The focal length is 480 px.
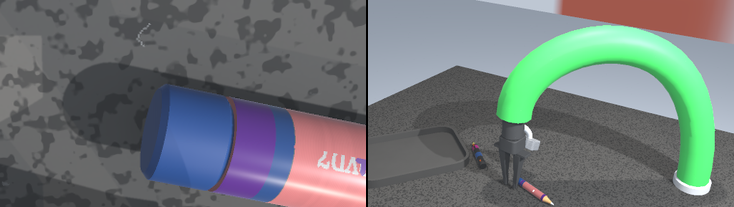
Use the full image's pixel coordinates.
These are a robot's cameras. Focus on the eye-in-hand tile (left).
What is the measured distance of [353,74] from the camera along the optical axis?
0.09 meters

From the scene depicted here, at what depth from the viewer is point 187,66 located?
84 mm

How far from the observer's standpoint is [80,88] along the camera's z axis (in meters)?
0.08

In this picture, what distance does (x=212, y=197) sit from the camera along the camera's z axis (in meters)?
0.10
